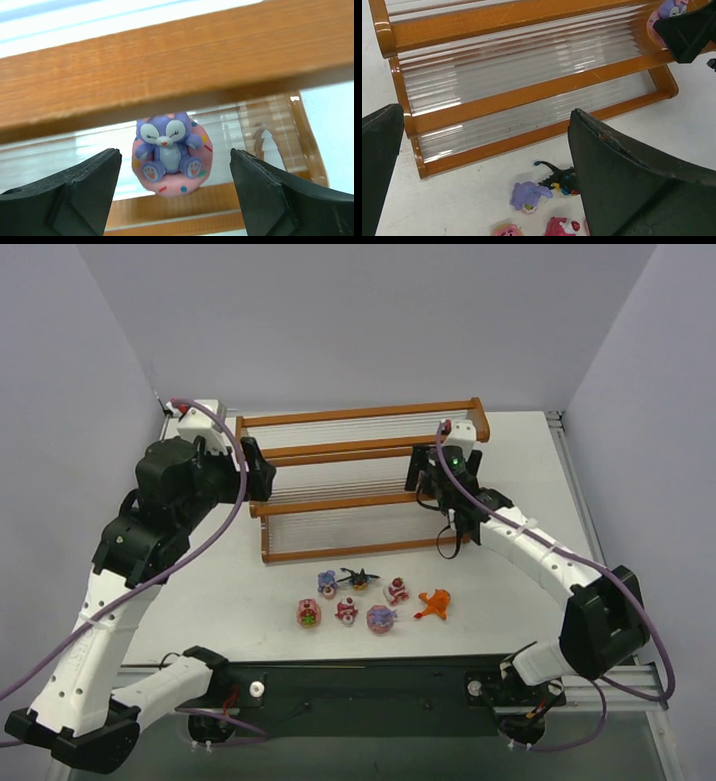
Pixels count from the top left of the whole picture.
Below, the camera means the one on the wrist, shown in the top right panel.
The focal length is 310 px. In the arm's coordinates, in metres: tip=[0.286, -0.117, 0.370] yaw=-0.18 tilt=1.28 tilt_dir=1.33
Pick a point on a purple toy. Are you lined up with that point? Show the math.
Purple toy: pixel (529, 193)
Going straight down, the gripper lands at: (445, 174)
Gap right in the image ≈ 0.116 m
Gap up in the image ≈ -0.027 m
Image right, in the arm's axes = (cos(yaw), sin(yaw)) = (cos(-0.18), sin(-0.18)) = (0.984, -0.179)
Image up, in the arm's axes = (-sin(yaw), cos(yaw)) = (0.179, 0.984)
Move = gap right · image right + gap up · image up = 0.116 · (0.984, -0.179) + (-0.027) · (0.179, 0.984) = (0.109, -0.047) m
Target = tip + move = (0.286, -0.117) + (0.109, -0.047) = (0.395, -0.164) m
Length of the move = √(0.109² + (-0.047)²) = 0.119 m
Lined up (within 0.02 m)? 0.119 ≥ 0.02, so no
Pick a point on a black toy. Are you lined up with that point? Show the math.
Black toy: pixel (558, 177)
Going straight down, the gripper lands at: (445, 174)
Gap right in the image ≈ 0.173 m
Gap up in the image ≈ -0.001 m
Image right, in the arm's axes = (cos(yaw), sin(yaw)) = (cos(-0.18), sin(-0.18)) = (0.984, -0.179)
Image up, in the arm's axes = (-sin(yaw), cos(yaw)) = (0.179, 0.984)
Move = gap right · image right + gap up · image up = 0.173 · (0.984, -0.179) + (-0.001) · (0.179, 0.984) = (0.170, -0.032) m
Target = tip + move = (0.286, -0.117) + (0.170, -0.032) = (0.456, -0.149) m
Length of the move = √(0.170² + (-0.032)²) = 0.173 m
Lined up (within 0.02 m)? 0.173 ≥ 0.02, so no
